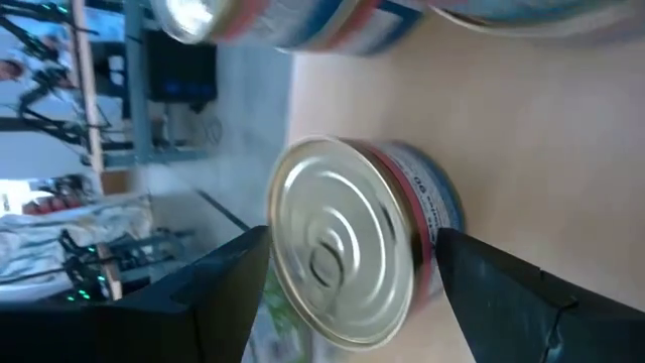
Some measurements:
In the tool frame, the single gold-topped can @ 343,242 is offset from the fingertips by 0.3 cm left, 0.8 cm down and 1.3 cm forward.
